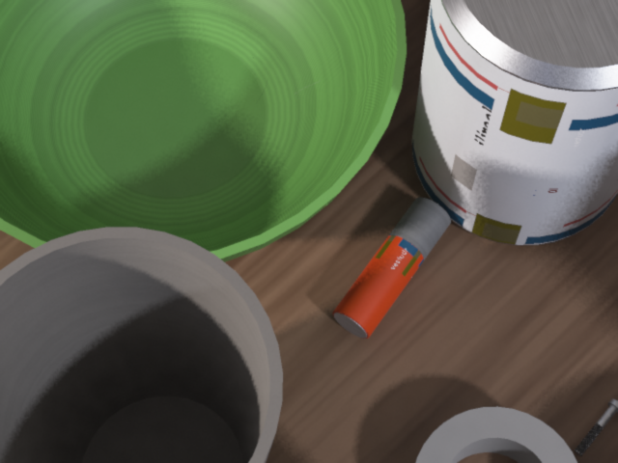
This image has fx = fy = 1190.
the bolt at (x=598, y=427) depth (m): 0.37
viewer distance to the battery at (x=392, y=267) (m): 0.38
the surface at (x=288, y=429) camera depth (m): 0.38
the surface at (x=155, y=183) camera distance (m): 0.41
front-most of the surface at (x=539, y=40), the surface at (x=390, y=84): surface at (x=539, y=40)
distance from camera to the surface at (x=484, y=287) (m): 0.40
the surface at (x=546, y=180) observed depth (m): 0.35
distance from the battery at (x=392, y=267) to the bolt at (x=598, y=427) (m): 0.08
